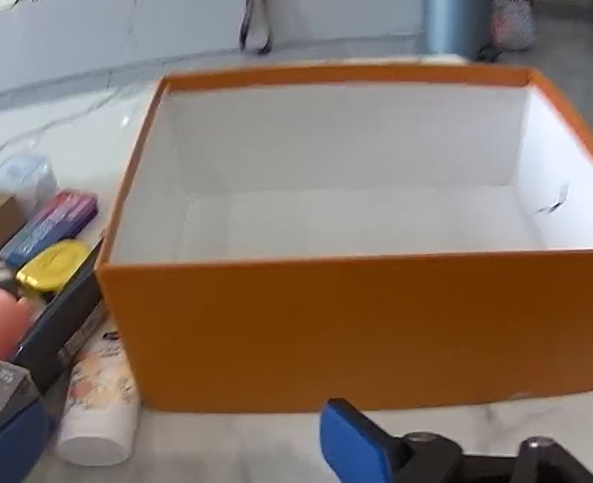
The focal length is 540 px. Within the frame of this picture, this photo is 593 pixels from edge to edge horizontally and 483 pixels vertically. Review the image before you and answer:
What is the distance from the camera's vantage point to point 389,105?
0.391m

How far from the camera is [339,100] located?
0.386 m

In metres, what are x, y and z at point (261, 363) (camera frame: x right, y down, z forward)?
(-0.016, 0.059, 0.259)

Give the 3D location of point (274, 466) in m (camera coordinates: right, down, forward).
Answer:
(-0.009, 0.114, 0.261)

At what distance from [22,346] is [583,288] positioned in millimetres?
298

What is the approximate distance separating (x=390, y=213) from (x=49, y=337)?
0.261m

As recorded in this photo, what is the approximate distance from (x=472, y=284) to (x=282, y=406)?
4.76 inches

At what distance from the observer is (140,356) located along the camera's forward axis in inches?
10.03

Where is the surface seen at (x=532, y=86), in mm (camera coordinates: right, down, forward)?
(186, -120, 381)

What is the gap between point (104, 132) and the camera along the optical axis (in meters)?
0.547

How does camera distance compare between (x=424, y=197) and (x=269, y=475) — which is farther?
(x=424, y=197)

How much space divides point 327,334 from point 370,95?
8.14 inches

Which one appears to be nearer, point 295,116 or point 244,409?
point 244,409

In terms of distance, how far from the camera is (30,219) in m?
0.387

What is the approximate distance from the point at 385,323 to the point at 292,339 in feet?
0.143

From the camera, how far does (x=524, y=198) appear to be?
0.412 meters

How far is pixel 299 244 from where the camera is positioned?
1.276ft

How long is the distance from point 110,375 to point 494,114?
1.084 ft

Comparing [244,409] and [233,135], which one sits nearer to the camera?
[244,409]

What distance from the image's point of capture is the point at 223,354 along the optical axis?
0.255m

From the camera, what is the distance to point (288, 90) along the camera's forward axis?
0.381m
